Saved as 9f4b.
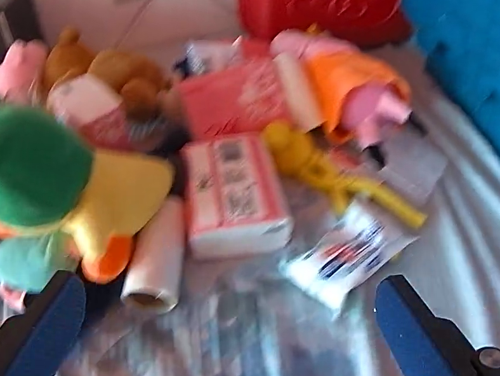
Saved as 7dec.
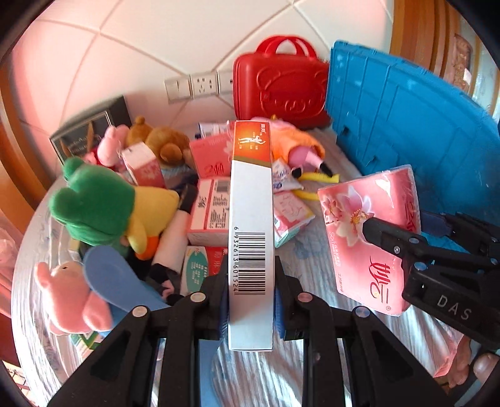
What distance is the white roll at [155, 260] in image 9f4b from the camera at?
0.309 meters
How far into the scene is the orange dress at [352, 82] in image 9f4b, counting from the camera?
0.377 meters
